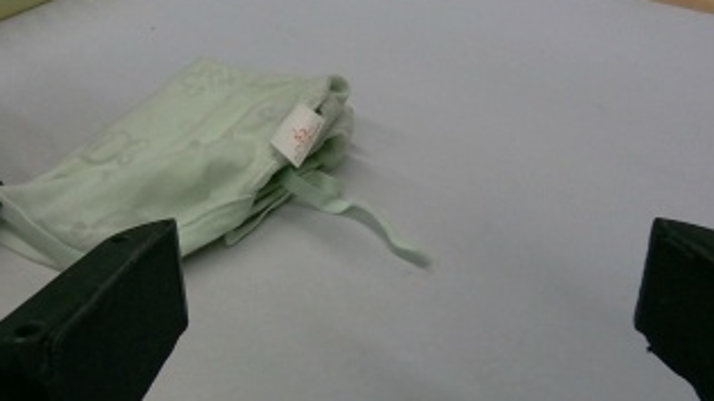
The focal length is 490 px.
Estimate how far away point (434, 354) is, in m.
0.163
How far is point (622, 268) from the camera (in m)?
0.185
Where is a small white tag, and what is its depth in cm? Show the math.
Pixel: (295, 137)
Endpoints: (283, 155), (312, 112)
Size in pixels = sqrt((312 - 283)**2 + (155 - 112)**2) = 52 px
True size ~ 2.2 cm
Distance from the camera = focal length * true size / size in pixels = 490 * 2.2 / 52 = 20.7 cm
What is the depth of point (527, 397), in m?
0.152
